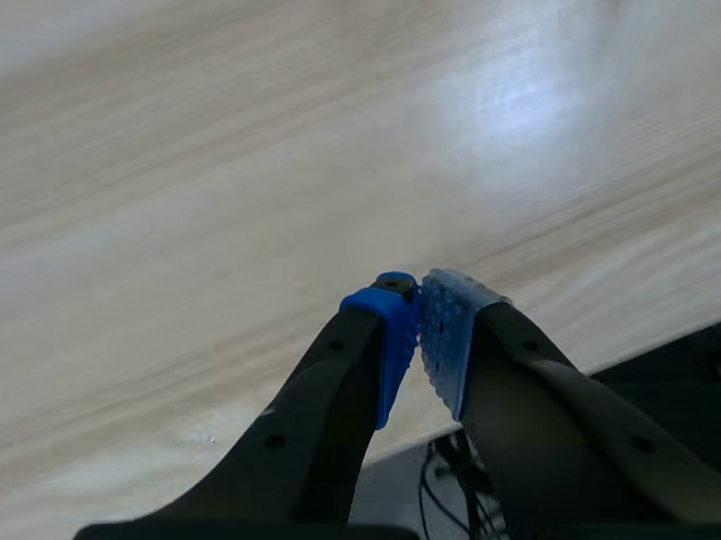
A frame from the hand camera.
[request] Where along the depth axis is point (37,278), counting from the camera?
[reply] The camera is separated from point (37,278) by 19.7 centimeters.
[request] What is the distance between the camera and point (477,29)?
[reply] The z-distance from the camera to point (477,29) is 19.2 centimeters.
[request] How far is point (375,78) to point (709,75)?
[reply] Straight-line distance, point (375,78) to point (709,75): 12.3 centimeters.
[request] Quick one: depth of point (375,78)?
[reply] From where the picture was taken, point (375,78) is about 19.4 centimeters away.
